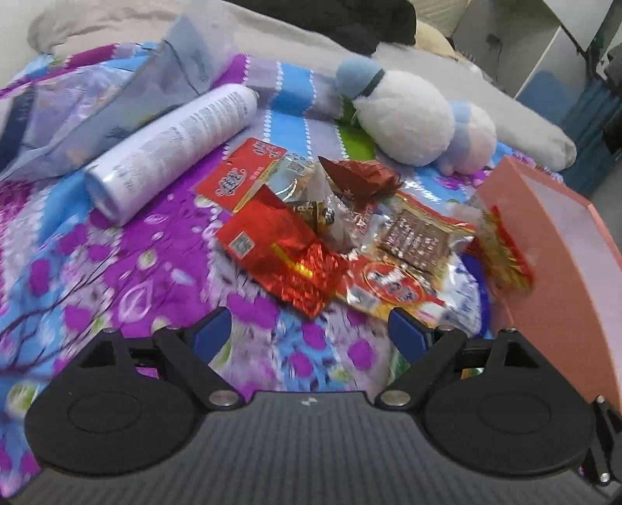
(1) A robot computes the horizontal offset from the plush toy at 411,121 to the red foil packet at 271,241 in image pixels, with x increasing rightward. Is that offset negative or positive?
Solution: negative
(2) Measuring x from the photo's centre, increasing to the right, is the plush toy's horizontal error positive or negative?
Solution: positive
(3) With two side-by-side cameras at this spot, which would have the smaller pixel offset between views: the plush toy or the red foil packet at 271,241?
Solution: the plush toy
